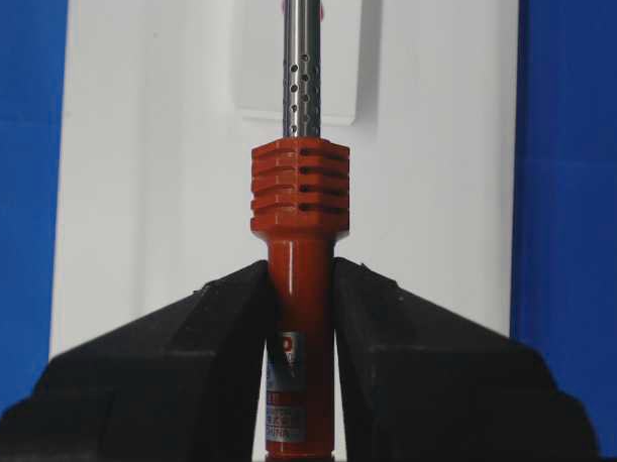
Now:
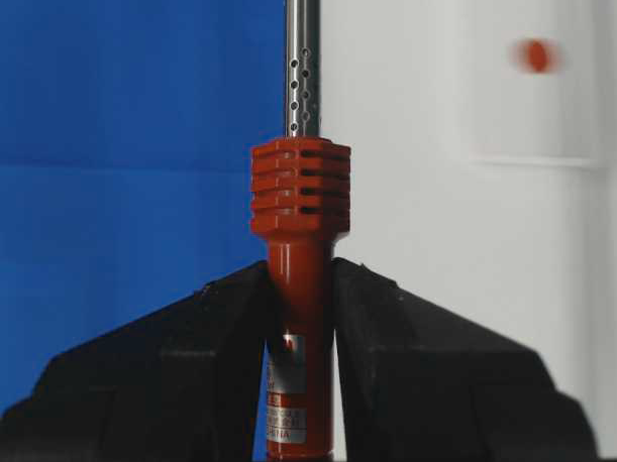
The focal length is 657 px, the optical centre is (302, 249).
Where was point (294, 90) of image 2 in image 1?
moved
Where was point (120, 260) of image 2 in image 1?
out of view
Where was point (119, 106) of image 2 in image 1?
out of view
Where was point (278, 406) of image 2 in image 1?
moved
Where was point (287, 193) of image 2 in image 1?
moved
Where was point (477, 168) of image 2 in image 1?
[229, 125]
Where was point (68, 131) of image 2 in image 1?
out of view
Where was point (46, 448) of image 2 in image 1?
on the gripper
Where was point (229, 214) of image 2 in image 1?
out of view
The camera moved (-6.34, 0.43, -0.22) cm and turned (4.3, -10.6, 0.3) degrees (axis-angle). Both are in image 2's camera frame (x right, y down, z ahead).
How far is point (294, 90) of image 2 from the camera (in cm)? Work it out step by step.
Same point in image 1: it moved, so can't triangulate
Depth by eye ≈ 15.9 cm
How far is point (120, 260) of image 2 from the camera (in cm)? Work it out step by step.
Same point in image 1: out of view, so can't triangulate
Depth by eye ≈ 33.7 cm
